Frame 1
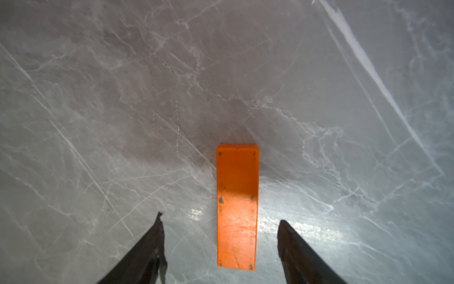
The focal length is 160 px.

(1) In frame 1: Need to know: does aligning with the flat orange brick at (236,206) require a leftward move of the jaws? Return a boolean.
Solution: false
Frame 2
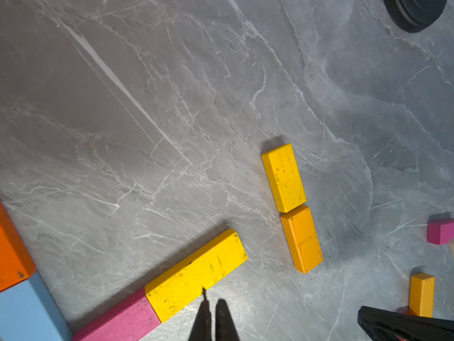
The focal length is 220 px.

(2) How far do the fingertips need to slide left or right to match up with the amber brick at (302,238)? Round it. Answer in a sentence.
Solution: The lateral shift required before the jaws line up with the amber brick at (302,238) is 4 in to the right.
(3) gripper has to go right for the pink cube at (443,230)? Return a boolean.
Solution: true
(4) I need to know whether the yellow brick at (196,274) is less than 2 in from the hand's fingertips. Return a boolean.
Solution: false
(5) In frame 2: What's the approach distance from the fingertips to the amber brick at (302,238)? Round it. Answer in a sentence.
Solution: Only counting the approach direction, the amber brick at (302,238) is forward of the fingertip plane by 5 in.
